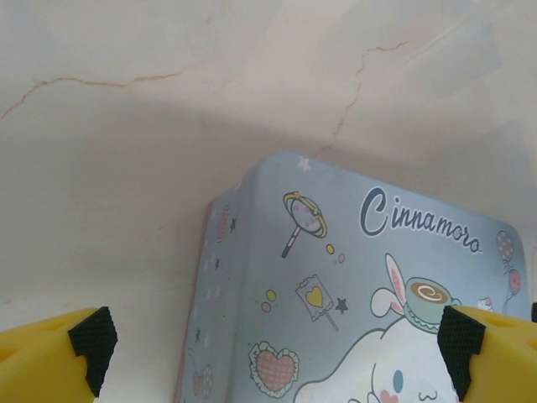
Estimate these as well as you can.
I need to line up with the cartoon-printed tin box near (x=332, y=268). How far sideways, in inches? 0.9 in to the right
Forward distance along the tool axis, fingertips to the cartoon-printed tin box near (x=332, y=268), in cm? 3.5 cm
